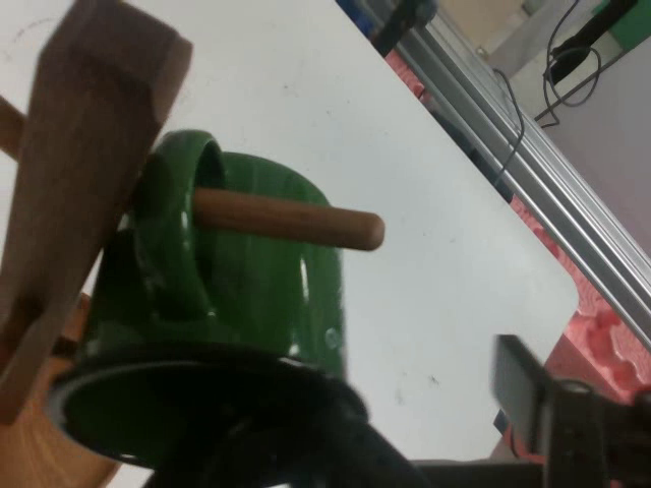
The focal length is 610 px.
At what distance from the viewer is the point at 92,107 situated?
10.8cm

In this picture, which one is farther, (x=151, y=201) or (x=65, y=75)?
(x=151, y=201)

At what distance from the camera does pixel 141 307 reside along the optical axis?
0.460 feet

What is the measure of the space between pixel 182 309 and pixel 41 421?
0.893 feet

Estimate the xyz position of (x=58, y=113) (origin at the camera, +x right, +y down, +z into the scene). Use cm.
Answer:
(-4.8, -2.3, 11.1)

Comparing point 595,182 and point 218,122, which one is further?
point 595,182

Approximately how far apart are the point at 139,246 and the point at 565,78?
1263 millimetres

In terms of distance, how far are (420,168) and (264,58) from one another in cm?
18.4

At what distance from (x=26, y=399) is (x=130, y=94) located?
0.25m

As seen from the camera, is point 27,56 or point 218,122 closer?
point 27,56

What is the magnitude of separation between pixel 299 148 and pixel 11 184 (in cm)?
23.3

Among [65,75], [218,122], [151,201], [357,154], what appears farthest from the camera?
[357,154]

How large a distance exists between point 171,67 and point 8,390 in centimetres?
23.9

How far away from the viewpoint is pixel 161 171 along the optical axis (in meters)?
0.14

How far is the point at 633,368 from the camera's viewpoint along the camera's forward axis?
0.98 metres

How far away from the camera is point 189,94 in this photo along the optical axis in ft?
1.69

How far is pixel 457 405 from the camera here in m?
0.52

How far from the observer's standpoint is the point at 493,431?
52.2 cm

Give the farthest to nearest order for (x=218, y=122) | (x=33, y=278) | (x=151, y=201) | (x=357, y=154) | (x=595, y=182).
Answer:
(x=595, y=182) → (x=357, y=154) → (x=218, y=122) → (x=33, y=278) → (x=151, y=201)

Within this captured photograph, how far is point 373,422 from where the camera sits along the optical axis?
472 millimetres

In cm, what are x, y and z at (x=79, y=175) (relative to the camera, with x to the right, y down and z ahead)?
(-5.0, -1.4, 12.5)

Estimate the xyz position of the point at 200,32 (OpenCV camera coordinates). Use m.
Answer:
(-0.111, -0.188, 0.548)

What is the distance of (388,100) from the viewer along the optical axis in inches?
24.84
